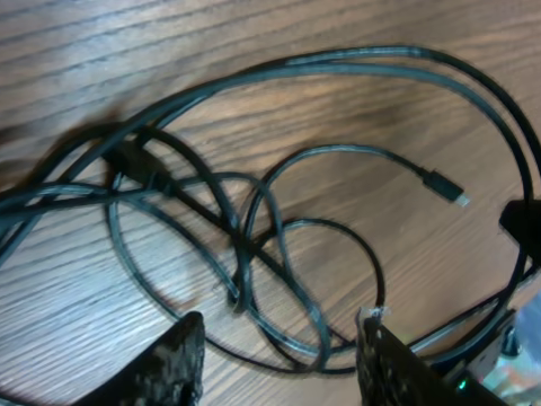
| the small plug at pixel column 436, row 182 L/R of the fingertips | right |
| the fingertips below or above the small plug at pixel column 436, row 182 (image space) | below |
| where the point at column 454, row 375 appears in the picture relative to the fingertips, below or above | below |
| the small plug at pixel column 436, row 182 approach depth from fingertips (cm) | 13.9 |
